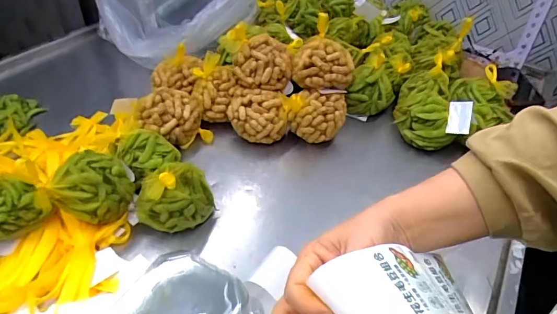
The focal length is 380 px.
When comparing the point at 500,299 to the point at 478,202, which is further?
the point at 500,299

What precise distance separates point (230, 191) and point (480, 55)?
0.73 meters

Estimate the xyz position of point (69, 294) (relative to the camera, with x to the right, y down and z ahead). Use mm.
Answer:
(-250, 165, 458)

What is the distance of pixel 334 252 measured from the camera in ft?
1.01

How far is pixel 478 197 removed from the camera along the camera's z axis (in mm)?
330

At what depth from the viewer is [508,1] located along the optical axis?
0.93m

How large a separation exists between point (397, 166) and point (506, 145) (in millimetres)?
374

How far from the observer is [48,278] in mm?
473

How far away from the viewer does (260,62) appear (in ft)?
2.26

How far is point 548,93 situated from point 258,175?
2.520 ft

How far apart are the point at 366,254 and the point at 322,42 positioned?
18.97 inches

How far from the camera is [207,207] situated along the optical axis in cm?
57.5

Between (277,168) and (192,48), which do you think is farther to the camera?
(192,48)

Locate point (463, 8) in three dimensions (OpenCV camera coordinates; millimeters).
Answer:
(474, -380, 981)

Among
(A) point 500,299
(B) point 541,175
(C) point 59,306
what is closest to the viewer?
(B) point 541,175

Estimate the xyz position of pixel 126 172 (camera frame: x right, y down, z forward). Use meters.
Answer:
(-0.226, 0.023, 0.569)

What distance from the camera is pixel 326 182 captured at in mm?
678

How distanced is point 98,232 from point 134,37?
468 millimetres

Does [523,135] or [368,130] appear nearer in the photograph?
[523,135]

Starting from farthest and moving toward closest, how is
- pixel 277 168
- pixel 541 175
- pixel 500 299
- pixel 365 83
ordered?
1. pixel 365 83
2. pixel 277 168
3. pixel 500 299
4. pixel 541 175

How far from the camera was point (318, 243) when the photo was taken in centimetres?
31.2

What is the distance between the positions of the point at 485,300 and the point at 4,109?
861 millimetres

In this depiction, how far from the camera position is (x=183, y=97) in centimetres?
67.8
